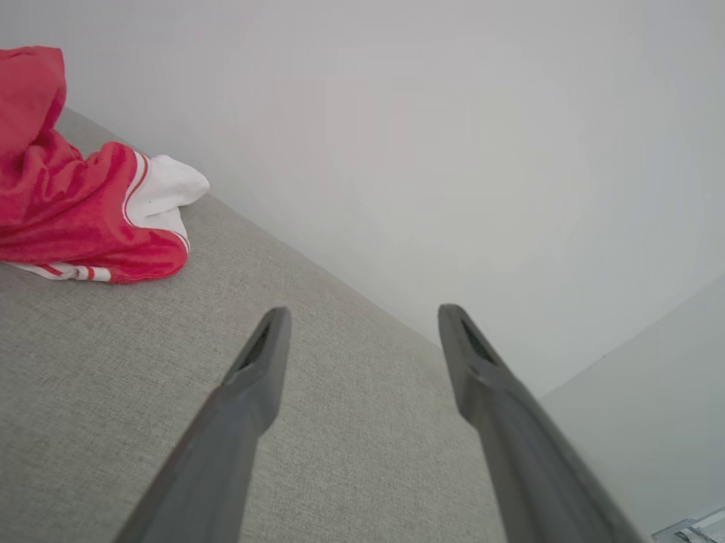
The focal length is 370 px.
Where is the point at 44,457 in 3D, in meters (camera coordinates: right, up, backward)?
(-0.146, -0.086, -0.167)

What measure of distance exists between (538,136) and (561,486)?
58.2 centimetres

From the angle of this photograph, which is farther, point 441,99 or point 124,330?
point 441,99

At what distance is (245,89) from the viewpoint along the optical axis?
0.496m

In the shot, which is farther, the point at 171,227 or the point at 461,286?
the point at 461,286

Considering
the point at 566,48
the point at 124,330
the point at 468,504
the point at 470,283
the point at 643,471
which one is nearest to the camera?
the point at 124,330

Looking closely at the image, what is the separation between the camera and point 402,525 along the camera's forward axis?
10.03 inches

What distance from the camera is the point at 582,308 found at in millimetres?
698

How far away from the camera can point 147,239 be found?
0.264 meters

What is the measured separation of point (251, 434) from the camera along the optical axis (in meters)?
0.078

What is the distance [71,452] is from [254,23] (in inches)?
19.39

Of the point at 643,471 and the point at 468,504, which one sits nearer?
the point at 468,504

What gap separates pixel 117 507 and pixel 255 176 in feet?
1.523

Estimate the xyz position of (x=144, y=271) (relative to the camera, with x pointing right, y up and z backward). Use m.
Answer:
(-0.155, 0.000, -0.262)

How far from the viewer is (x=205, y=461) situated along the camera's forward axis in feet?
0.214

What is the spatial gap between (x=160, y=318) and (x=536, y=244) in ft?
1.902

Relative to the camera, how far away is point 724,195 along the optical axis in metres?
0.585

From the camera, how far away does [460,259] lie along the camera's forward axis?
25.16 inches

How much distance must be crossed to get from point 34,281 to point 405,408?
0.971 feet

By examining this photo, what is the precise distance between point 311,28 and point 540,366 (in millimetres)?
744

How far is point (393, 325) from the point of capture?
1.485 ft

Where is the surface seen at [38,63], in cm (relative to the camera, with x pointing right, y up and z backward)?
(-23.2, 14.9, -25.2)

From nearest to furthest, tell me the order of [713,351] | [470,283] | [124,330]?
[124,330] < [470,283] < [713,351]
